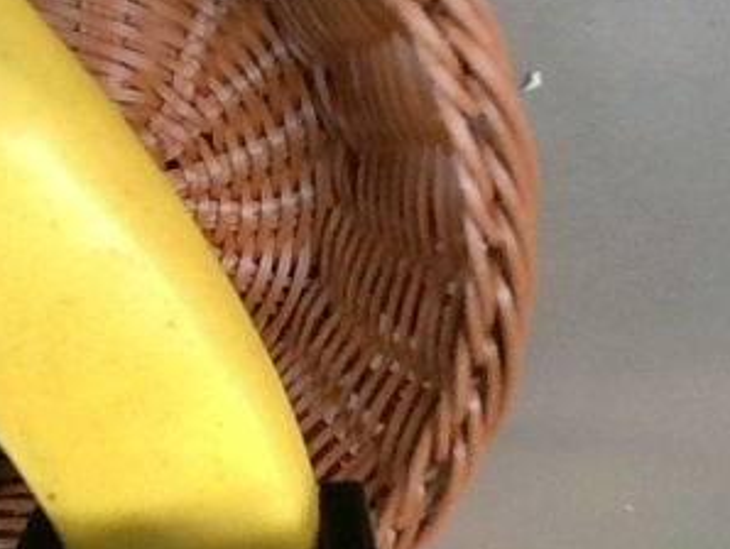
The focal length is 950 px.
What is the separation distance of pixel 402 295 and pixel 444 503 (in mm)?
46

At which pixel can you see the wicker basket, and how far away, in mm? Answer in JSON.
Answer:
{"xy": [336, 60], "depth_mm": 196}

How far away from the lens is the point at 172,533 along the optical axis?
0.124 metres

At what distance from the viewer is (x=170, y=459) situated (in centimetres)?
11.9

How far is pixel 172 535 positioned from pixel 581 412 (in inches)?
7.62

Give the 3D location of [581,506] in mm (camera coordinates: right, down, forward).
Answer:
(67, 72, 313)

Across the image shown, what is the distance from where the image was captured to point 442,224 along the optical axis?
187 mm

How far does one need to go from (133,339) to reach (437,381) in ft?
0.331

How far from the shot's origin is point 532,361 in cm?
28.5

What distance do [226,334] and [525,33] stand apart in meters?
0.150

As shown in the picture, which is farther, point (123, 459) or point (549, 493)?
point (549, 493)

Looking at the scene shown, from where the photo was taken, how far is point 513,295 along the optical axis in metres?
0.186

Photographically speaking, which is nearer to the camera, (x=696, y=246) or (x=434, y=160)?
(x=434, y=160)

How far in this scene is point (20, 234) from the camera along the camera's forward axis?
0.101 meters

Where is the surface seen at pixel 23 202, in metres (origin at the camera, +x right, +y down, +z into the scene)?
(-0.037, -0.008, 0.099)

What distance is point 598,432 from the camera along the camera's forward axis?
301 millimetres

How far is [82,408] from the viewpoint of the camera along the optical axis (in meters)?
0.114

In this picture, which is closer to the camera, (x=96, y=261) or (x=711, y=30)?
(x=96, y=261)

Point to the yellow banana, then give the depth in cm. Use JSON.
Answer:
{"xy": [6, 229], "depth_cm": 10.0}
